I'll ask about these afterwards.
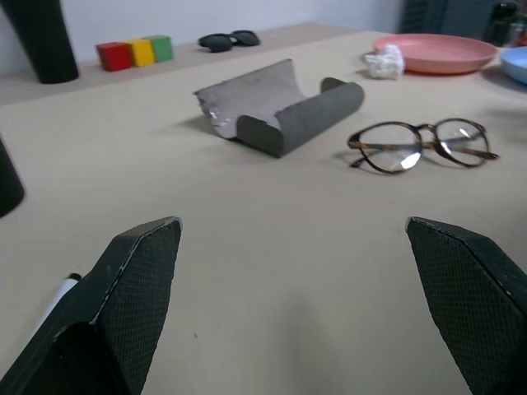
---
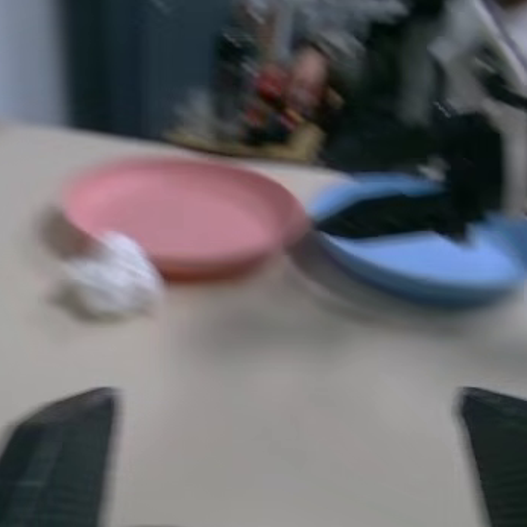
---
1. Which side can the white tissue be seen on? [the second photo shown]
Left.
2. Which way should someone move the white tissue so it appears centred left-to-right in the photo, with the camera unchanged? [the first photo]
Left.
